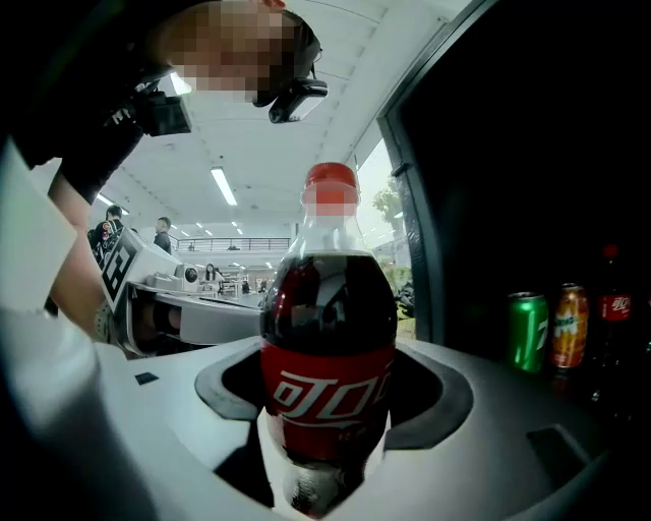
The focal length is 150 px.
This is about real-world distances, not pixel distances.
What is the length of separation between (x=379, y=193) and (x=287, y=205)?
8.505 ft

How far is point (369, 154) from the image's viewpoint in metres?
1.386

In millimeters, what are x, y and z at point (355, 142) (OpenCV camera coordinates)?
(352, -1493, 1628)

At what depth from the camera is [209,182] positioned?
7.459 ft

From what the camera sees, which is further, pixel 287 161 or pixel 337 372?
pixel 287 161

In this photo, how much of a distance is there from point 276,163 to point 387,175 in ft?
5.967

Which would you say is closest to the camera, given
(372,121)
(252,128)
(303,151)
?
(372,121)

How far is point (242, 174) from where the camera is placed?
2288mm

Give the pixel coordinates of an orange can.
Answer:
(571,326)

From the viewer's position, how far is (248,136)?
1.595 metres

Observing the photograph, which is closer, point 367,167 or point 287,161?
point 367,167

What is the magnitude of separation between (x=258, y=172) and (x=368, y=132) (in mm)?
1912

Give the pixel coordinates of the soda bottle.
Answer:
(329,326)

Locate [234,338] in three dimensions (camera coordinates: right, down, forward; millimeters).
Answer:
(-72, 59, 101)

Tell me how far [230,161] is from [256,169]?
1.494 feet

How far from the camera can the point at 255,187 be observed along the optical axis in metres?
2.713

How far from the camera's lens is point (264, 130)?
1.559 meters

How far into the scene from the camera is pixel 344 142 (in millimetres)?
1684

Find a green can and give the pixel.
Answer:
(526, 332)

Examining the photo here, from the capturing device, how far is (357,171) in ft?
5.553

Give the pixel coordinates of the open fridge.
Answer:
[529,152]
